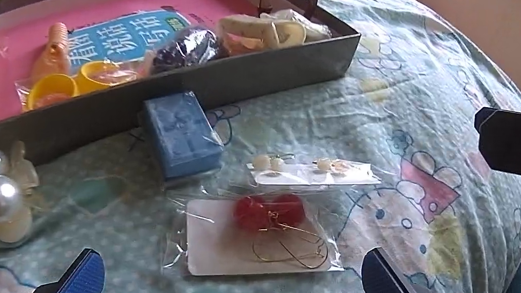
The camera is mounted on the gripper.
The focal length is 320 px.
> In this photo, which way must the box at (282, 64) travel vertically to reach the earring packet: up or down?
down
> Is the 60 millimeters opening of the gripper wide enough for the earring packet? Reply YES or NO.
YES
